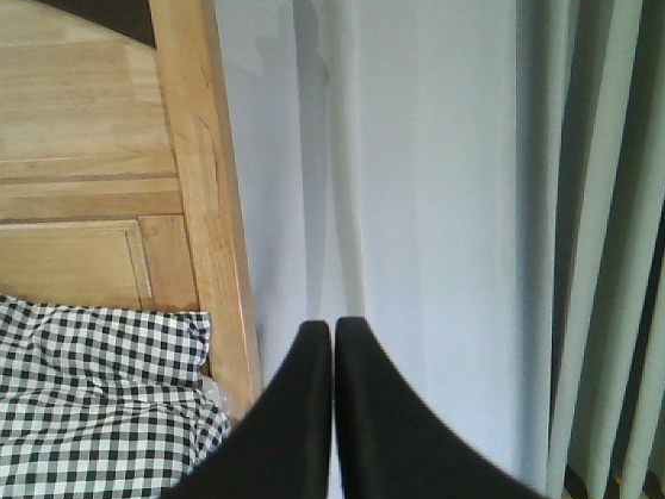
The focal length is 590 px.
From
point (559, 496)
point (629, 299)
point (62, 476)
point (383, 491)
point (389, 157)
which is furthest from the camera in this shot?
point (559, 496)

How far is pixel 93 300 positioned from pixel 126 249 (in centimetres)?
9.6

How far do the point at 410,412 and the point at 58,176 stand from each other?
0.760m

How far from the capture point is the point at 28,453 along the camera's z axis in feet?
2.073

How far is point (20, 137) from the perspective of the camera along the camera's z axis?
2.386 feet

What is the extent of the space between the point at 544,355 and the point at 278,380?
39.57 inches

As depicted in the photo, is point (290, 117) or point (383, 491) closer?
point (383, 491)

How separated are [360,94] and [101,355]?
475mm

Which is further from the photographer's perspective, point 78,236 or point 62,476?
point 78,236

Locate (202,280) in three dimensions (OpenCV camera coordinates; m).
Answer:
(-0.172, 0.041, 0.786)

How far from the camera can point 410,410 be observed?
8.6 centimetres

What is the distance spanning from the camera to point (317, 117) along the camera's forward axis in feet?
2.728

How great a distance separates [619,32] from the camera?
0.808m

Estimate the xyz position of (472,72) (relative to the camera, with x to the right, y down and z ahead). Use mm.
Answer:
(186, -236, 777)

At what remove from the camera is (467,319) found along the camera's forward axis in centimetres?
88.7

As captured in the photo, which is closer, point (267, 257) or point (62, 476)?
point (62, 476)

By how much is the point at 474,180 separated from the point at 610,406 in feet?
1.744

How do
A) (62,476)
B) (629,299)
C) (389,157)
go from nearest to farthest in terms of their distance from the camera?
(62,476) < (389,157) < (629,299)

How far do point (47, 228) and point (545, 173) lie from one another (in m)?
0.704

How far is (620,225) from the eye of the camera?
0.961 meters

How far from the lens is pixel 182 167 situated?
723 millimetres

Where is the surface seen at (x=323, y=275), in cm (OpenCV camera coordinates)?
(-1.3, 3.9, 89.5)

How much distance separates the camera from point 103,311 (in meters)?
0.807
